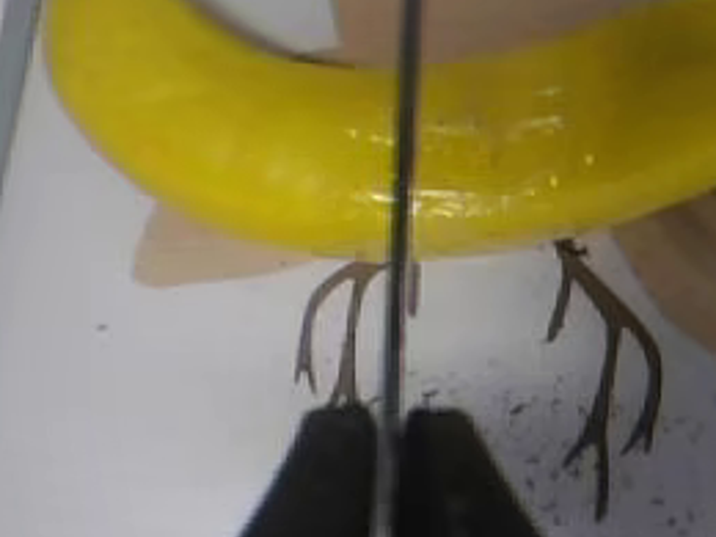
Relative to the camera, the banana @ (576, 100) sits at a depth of 239 mm.
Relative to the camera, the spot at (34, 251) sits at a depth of 303 mm.
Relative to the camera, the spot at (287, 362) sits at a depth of 287 mm.
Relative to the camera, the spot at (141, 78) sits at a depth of 267 mm.
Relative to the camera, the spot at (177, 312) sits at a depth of 293 mm.
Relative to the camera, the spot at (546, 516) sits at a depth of 273 mm.
